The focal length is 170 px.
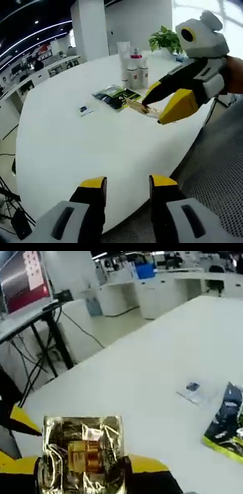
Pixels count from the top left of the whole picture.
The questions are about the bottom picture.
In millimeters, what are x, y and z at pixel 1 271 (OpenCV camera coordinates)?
(-472, -446, 514)

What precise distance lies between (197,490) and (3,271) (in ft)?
2.871

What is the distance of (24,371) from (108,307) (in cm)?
260.9

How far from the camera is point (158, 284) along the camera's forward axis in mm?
2485

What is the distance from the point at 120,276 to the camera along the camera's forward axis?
326.0cm

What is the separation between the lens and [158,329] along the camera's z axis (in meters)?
0.588

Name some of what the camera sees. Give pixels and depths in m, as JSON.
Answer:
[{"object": "small blue-marked card", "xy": [192, 388], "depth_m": 0.314}, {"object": "gold foil sachet", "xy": [83, 456], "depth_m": 0.113}]

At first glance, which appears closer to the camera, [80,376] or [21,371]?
[80,376]

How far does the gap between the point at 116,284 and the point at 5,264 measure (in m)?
3.044

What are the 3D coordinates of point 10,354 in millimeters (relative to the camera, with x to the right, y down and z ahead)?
(-1057, -187, 1420)

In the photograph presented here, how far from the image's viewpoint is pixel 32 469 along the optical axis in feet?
0.252

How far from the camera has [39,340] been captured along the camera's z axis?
1.445 m

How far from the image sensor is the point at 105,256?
475.3 cm

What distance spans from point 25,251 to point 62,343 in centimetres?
42.3

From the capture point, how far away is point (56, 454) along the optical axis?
106 millimetres

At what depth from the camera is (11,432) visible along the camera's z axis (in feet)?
0.965

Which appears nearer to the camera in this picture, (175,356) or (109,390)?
(109,390)

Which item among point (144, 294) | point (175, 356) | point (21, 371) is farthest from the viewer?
point (144, 294)
